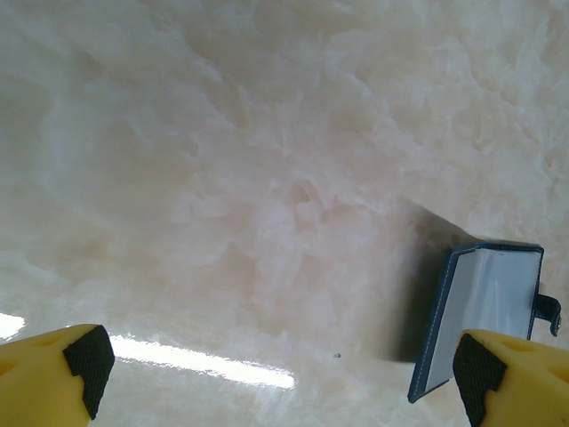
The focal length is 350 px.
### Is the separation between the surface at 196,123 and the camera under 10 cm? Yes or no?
no

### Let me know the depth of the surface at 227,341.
around 19.7 cm

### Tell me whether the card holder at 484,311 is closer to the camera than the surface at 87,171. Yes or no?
no

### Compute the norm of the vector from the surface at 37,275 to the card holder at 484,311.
around 29.2 cm

